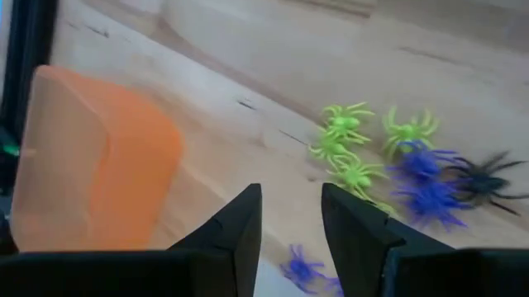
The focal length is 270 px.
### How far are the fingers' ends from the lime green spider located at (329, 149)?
6.7 cm

